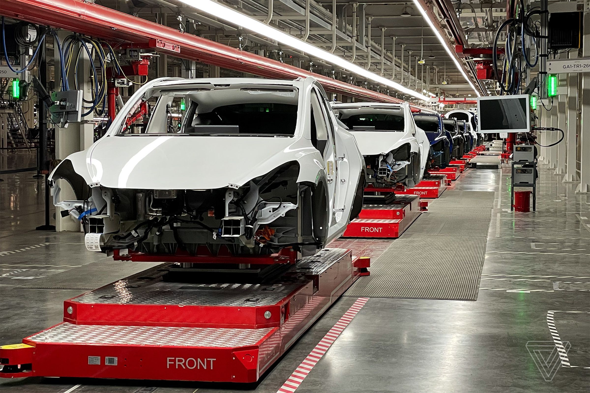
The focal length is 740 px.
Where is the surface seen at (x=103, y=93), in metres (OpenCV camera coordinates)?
(-2.59, -1.40, 9.98)

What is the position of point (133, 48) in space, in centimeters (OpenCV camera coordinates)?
(-221, -202, 1007)

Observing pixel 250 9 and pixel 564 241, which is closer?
pixel 564 241

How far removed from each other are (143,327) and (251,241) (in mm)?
849

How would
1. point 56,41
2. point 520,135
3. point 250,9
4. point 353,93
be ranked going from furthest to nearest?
point 353,93, point 250,9, point 520,135, point 56,41

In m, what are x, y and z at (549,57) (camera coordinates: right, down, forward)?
(5.55, -3.04, 16.08)

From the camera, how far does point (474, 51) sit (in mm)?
15773

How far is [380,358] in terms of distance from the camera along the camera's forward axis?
15.0 feet

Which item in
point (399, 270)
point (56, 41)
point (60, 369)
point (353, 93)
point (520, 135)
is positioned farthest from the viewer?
point (353, 93)

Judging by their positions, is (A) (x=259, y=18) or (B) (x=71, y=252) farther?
(A) (x=259, y=18)

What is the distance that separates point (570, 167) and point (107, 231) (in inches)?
648

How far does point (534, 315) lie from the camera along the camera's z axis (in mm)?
5766

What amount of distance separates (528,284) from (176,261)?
140 inches

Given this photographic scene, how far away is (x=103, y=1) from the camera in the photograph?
1655cm

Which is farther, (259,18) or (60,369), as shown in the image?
(259,18)

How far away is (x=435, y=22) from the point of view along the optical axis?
39.2 feet

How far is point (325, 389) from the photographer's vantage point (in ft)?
13.1

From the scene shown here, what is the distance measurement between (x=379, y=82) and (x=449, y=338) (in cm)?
1993

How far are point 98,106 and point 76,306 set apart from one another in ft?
45.5

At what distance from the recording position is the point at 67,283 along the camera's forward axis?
7051 millimetres

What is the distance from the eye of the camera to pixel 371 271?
7.68m

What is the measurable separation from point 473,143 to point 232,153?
30.5 meters

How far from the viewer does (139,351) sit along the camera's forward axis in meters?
4.07
